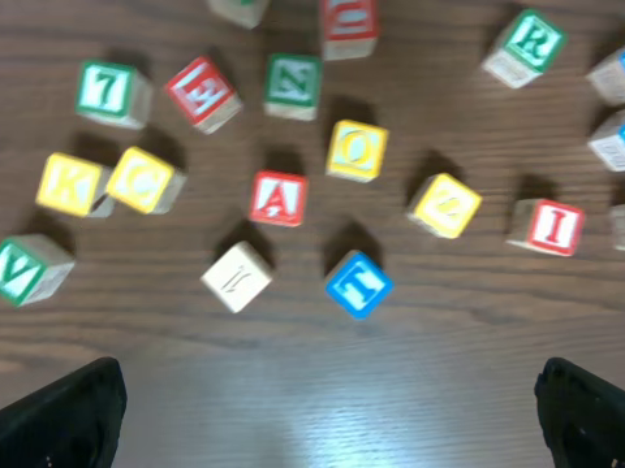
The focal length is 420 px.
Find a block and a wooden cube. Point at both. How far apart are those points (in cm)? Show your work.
Block: at (27, 267), depth ~ 24.3 cm
Wooden cube: at (113, 98), depth ~ 24.2 cm
Difference in the image plane ~ 11.0 cm
Depth difference = 24.3 - 24.2 = 0.1 cm
Total distance = sqrt(difference in the image plane**2 + depth difference**2) = sqrt(11.0**2 + 0.1**2) = 11.0 cm
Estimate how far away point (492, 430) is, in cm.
29.1
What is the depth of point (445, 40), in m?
0.280
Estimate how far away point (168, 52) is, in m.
0.272
